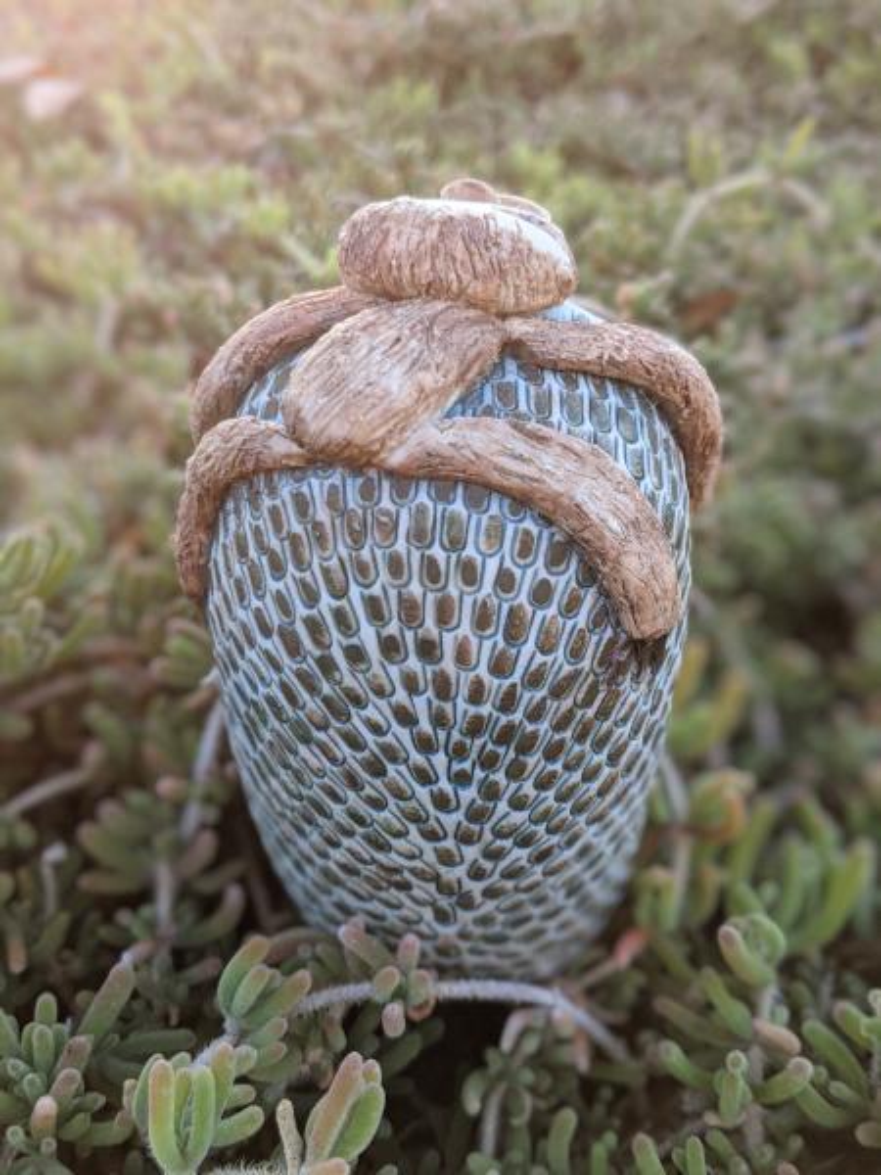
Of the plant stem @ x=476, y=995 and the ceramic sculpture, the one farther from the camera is the plant stem.
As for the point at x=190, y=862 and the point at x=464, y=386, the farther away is the point at x=190, y=862.
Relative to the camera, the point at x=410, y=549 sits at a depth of 40.6 cm.
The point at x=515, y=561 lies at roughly 40.8 cm from the camera.
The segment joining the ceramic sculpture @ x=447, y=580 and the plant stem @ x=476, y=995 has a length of 12.6 cm.
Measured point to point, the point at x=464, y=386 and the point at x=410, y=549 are 3.7 cm apart.
